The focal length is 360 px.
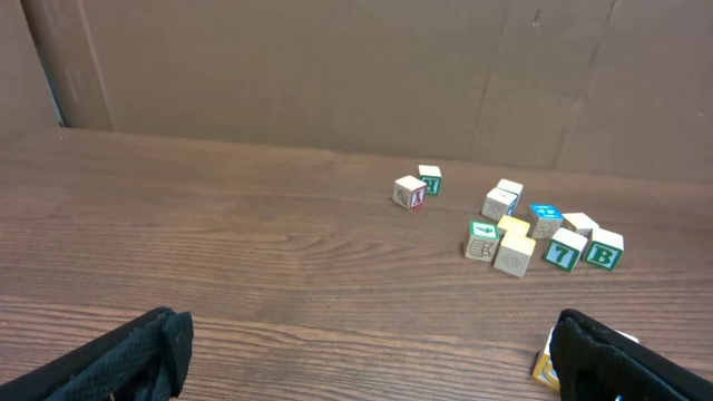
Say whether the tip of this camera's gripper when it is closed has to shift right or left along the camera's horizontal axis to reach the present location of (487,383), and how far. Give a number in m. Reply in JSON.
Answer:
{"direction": "right", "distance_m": 0.097}

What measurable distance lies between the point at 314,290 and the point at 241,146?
358 millimetres

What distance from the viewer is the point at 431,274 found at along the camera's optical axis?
36.5 centimetres

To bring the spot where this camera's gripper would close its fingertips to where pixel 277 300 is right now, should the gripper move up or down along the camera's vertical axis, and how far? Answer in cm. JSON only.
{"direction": "down", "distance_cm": 5.4}

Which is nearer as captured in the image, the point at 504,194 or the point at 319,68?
the point at 504,194

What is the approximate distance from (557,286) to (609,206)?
241 mm

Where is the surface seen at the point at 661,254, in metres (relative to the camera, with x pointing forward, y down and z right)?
(0.424, 0.063, 0.360)

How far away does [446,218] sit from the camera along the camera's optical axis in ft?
1.503

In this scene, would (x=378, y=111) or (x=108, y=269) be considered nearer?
(x=108, y=269)

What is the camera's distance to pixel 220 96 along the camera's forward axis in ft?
1.983

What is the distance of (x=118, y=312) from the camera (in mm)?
295

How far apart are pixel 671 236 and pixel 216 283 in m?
0.549

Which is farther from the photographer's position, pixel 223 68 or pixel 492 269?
pixel 223 68

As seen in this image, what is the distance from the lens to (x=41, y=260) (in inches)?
13.41

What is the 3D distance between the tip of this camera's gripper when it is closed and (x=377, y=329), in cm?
22.0

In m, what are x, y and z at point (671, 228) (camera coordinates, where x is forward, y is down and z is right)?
(0.477, 0.036, 0.418)

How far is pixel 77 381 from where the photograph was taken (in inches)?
2.39

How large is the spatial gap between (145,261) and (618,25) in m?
0.668

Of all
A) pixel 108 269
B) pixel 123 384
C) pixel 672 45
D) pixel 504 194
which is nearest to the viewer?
pixel 123 384

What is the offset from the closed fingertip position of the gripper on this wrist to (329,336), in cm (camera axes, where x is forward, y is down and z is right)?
(19.6, 7.5, -2.2)

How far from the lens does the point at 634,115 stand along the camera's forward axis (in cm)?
56.2

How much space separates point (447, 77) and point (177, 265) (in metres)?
0.452

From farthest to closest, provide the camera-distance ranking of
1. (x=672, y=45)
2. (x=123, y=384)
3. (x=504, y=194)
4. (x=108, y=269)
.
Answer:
1. (x=672, y=45)
2. (x=504, y=194)
3. (x=108, y=269)
4. (x=123, y=384)

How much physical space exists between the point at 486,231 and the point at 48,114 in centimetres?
74.2

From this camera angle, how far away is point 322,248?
0.388m

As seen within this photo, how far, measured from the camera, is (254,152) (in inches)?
23.32

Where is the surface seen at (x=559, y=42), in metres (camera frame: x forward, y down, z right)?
(0.519, -0.230, 0.292)
